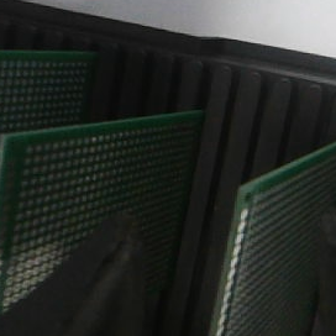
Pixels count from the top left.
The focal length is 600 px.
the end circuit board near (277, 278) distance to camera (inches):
6
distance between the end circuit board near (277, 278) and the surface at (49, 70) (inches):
4
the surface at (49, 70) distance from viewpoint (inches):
7
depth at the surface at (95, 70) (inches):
8
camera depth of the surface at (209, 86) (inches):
7
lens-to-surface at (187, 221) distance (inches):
8
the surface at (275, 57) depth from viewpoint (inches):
8
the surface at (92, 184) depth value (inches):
6
